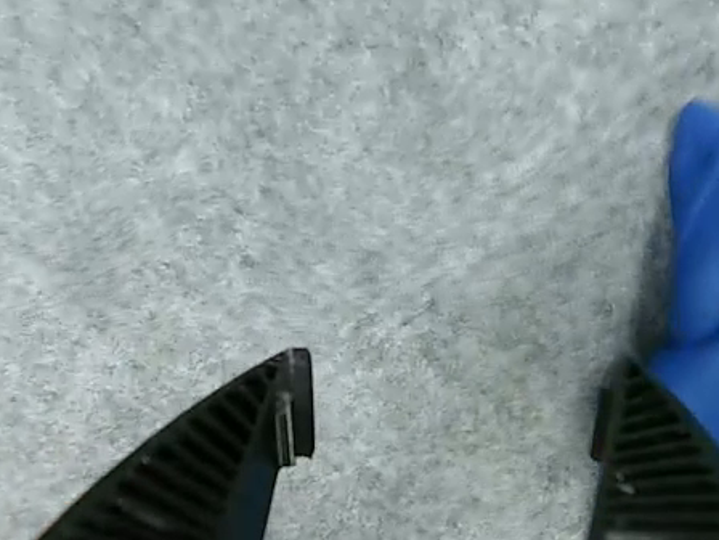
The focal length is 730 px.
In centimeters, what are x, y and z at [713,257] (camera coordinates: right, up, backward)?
(8.9, 0.3, -18.6)

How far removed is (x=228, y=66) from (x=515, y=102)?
7.6 centimetres

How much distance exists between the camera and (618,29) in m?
0.190

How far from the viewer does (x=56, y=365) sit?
8.18 inches

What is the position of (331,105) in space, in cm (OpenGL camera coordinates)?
(-0.7, 4.3, -19.1)

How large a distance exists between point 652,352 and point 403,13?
119mm

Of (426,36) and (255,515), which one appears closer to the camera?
(255,515)

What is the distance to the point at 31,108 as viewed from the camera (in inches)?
7.39

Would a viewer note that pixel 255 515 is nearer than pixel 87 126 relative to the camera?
Yes

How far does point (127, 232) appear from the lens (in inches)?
7.79

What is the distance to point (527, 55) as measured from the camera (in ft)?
0.626

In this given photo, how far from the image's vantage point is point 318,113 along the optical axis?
192 mm

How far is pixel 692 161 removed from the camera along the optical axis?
19.3cm

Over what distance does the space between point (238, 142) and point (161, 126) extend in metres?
0.020

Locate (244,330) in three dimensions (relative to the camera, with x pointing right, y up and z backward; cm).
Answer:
(-3.3, -1.7, -20.7)

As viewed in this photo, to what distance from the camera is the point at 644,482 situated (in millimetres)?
96

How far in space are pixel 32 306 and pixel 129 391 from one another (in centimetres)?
3.6

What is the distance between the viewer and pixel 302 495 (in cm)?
22.1

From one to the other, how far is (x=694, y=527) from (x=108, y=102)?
0.533 feet

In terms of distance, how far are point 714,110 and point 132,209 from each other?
6.14 inches
